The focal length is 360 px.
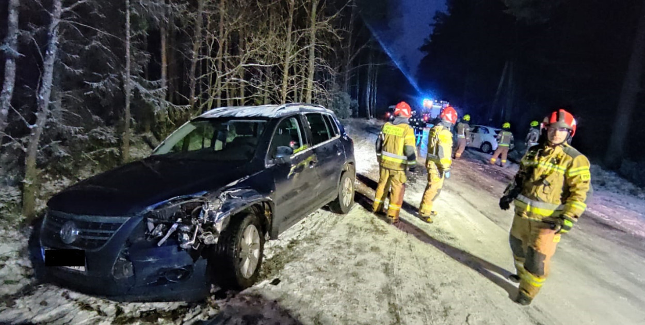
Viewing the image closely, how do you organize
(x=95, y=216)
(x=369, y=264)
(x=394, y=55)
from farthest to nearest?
(x=394, y=55)
(x=369, y=264)
(x=95, y=216)

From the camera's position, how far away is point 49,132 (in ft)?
26.0

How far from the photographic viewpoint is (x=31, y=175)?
577 centimetres

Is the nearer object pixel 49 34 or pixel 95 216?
pixel 95 216

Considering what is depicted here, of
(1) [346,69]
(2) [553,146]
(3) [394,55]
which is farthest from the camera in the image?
(3) [394,55]

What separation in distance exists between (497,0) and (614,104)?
1225 centimetres

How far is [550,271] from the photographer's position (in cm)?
476

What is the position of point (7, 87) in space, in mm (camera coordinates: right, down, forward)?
(-4891, -1168, 5613)

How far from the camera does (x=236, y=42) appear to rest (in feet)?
60.8

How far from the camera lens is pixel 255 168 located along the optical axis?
13.6 feet

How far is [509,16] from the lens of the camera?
83.6ft

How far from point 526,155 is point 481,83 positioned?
32.5 meters

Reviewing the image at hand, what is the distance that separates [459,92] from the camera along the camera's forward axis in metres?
41.8

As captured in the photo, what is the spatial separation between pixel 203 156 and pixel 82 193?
137 centimetres

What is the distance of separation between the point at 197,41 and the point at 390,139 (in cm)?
782

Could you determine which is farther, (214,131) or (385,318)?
(214,131)

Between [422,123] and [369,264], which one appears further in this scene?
[422,123]

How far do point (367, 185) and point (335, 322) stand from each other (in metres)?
5.63

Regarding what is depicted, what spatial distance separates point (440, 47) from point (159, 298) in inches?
1767

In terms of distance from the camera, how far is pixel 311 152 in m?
5.23

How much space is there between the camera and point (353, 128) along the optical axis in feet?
77.7

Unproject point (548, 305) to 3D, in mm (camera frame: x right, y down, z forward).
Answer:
(2437, 1546, 3896)

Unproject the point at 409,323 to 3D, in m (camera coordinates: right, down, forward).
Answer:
(0.82, 1.52, 3.40)
